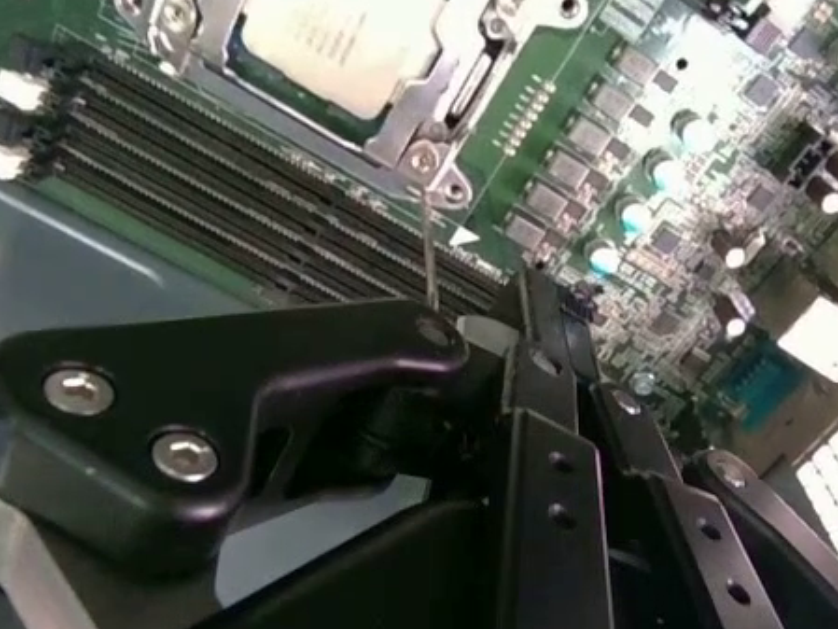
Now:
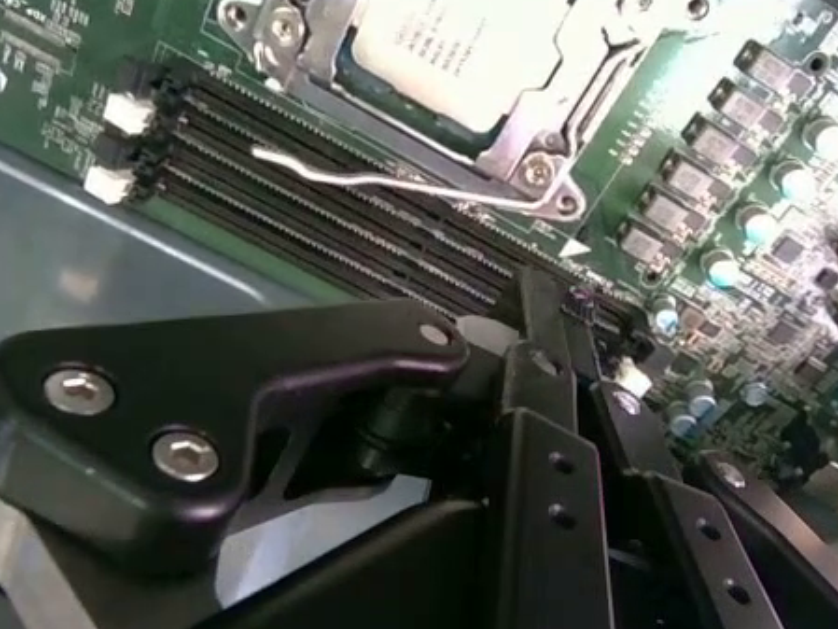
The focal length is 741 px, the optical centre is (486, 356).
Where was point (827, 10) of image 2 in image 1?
[687, 11]
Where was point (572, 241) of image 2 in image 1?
[461, 229]
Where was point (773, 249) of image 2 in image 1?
[652, 240]
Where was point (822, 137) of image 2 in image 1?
[687, 130]
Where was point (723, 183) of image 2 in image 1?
[600, 175]
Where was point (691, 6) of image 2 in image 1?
[564, 5]
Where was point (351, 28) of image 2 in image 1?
[241, 16]
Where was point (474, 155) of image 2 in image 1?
[362, 142]
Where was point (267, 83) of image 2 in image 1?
[162, 66]
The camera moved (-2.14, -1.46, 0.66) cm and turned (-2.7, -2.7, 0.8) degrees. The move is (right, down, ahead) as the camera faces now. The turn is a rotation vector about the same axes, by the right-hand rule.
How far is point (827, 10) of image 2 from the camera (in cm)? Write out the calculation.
Match in image 1: (687, 11)
Lens distortion: small
Without the rotation = (687, 11) rotated by (2.7, 2.7, -0.8) degrees = (725, -41)
Parallax in x = 725 - 827 = -102 px
Pixels from centre = 725 - 486 = 239 px
Depth = (focal length × move right - pixels from centre × move ahead) / parallax = (741 × (-2.14) - 239 × 0.66) / (-102) = (-1585.74 - 157.74) / (-102) = -1743.48 / (-102) = 17.1 cm
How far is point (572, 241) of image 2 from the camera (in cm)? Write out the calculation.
Match in image 1: (461, 229)
Lens distortion: small
Without the rotation = (461, 229) rotated by (2.7, 2.7, -0.8) degrees = (494, 193)
Parallax in x = 494 - 572 = -78 px
Pixels from centre = 494 - 486 = 8 px
Depth = (focal length × move right - pixels from centre × move ahead) / parallax = (741 × (-2.14) - 8 × 0.66) / (-78) = (-1585.74 - 5.28) / (-78) = -1591.02 / (-78) = 20.4 cm
